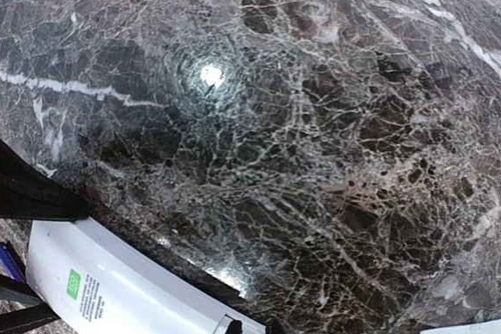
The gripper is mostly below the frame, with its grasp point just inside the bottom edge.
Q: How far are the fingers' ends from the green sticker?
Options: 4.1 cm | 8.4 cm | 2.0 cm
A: 8.4 cm
